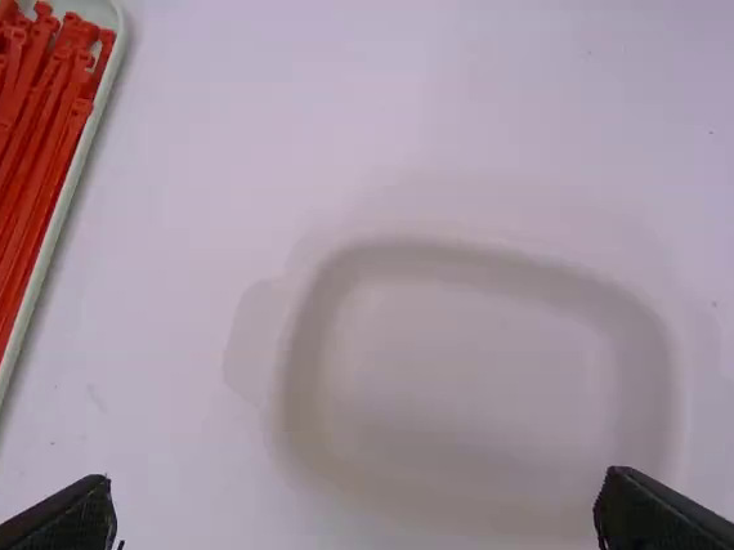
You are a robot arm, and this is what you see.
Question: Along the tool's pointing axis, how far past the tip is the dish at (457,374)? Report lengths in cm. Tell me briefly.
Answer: 16.1 cm or so.

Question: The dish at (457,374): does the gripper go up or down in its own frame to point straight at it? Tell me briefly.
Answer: Move the gripper down.

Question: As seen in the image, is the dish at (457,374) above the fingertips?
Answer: Yes.

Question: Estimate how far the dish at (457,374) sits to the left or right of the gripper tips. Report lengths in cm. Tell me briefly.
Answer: 5.3 cm right, approximately.

